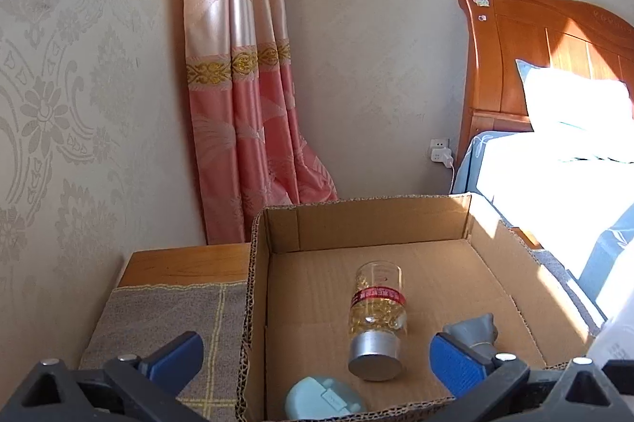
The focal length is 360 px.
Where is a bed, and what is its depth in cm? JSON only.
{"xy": [606, 169], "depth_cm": 93.6}
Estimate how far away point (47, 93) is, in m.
0.245
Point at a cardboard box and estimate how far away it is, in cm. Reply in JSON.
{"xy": [369, 218], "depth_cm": 39.0}
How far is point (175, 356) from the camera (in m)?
0.111
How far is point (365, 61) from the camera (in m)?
1.200
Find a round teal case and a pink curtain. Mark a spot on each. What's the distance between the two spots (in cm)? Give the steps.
Round teal case: pixel (320, 400), depth: about 23.0 cm
Pink curtain: pixel (244, 97), depth: about 72.0 cm
Gap across the image: about 46.7 cm
Depth gap = 72.0 - 23.0 = 49.0 cm
Straight-line distance = sqrt(gap across the image^2 + depth gap^2) = sqrt(46.7^2 + 49.0^2) = 67.7 cm
